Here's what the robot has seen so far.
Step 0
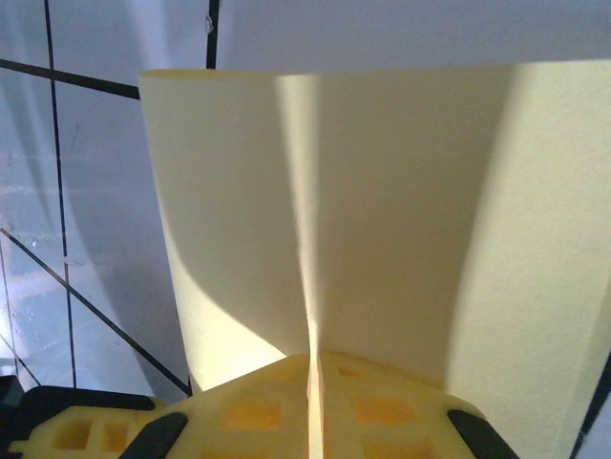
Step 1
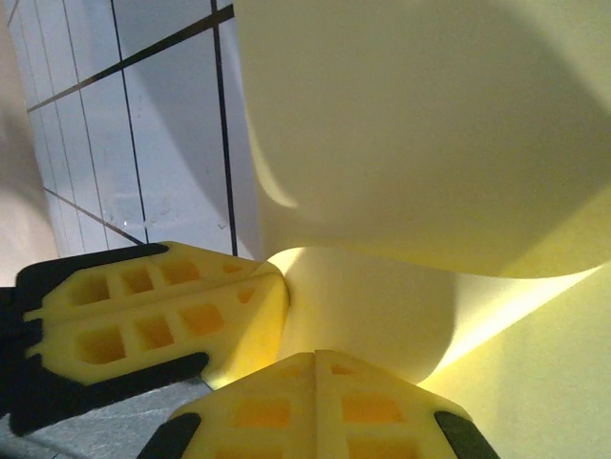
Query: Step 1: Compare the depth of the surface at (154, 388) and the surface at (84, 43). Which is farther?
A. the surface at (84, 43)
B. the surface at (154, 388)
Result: A. the surface at (84, 43)
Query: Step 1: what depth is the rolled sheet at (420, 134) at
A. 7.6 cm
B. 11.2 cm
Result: A. 7.6 cm
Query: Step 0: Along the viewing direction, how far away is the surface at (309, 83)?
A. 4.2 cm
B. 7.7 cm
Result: B. 7.7 cm
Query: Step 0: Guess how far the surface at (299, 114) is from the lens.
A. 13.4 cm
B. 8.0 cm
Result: B. 8.0 cm
